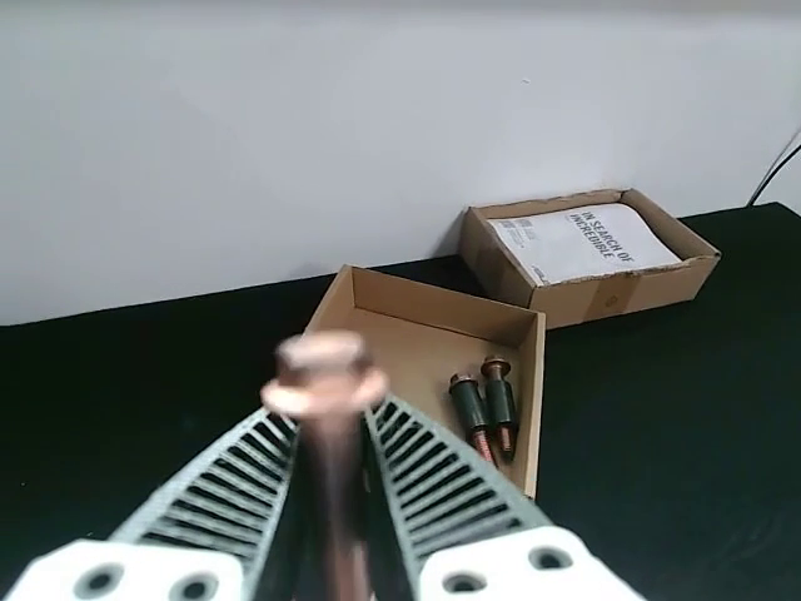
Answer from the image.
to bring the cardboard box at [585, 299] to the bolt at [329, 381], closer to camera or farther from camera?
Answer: closer
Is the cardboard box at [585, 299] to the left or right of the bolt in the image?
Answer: right
